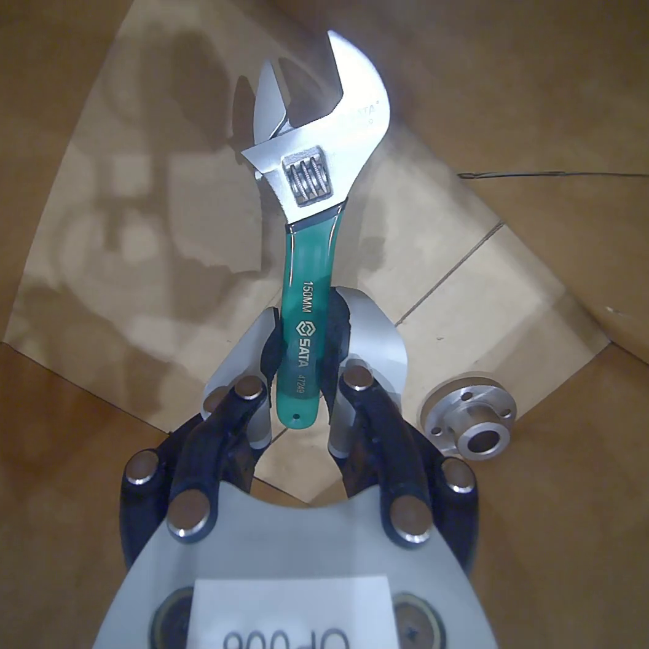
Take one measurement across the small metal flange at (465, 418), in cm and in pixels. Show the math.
Physical span ~ 5.8 cm
Endpoints: (420, 418), (515, 418)
Apparent span = 515 - 420 = 95 px
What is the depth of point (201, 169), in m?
0.130
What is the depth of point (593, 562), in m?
0.120
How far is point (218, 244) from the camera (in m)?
0.144
